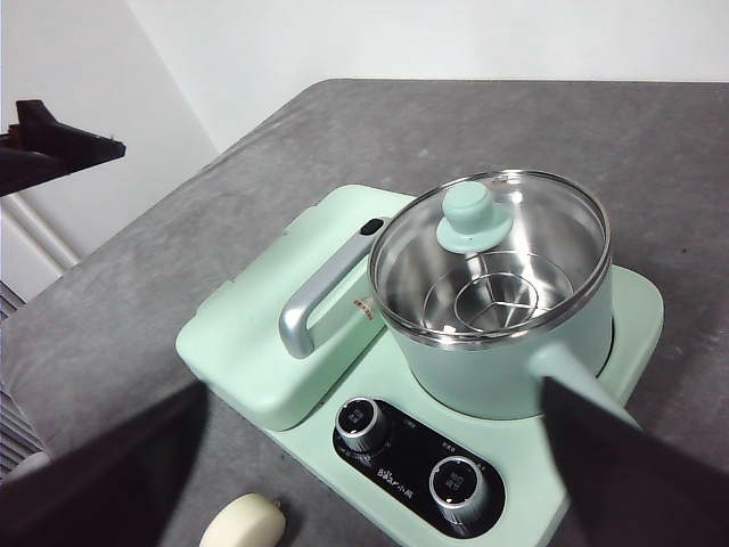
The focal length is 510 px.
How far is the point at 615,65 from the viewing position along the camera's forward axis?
69.1cm

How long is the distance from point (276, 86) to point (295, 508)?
1.05 metres

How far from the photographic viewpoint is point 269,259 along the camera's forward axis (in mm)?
512

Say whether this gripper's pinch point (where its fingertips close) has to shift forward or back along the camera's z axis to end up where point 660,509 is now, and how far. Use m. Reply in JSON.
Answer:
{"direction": "back", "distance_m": 0.044}

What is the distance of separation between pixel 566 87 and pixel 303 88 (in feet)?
2.11

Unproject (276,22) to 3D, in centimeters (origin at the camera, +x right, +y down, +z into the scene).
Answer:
(-20.3, -52.1, 107.6)

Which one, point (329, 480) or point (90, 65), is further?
point (90, 65)

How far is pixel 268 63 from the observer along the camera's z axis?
1192 millimetres

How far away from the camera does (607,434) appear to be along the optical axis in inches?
3.63

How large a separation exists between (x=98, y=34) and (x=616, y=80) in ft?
4.21

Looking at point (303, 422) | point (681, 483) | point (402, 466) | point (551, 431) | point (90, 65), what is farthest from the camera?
point (90, 65)

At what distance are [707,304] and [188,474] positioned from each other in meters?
0.43

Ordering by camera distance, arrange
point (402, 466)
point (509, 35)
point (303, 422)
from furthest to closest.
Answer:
point (509, 35) > point (303, 422) > point (402, 466)

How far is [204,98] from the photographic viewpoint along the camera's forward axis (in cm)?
151.6

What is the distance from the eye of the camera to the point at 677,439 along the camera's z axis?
0.35m

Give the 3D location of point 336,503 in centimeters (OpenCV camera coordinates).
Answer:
(-2.9, 18.1, 40.3)

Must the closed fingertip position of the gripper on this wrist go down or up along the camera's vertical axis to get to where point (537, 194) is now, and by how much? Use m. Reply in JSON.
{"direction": "up", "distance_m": 0.083}

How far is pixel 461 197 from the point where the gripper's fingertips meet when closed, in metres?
0.21

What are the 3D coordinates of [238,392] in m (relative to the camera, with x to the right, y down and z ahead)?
(-0.106, 0.095, 0.403)

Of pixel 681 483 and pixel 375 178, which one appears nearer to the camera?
pixel 681 483

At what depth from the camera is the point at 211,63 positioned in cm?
135.6

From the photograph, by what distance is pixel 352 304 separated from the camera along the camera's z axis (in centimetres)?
42.1

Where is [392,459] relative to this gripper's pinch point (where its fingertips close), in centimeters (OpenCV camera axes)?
(1.2, 9.8, 22.5)

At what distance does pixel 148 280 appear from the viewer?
0.74 m

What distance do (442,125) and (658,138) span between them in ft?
0.98

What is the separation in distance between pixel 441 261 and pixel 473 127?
429 mm

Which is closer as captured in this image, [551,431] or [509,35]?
[551,431]
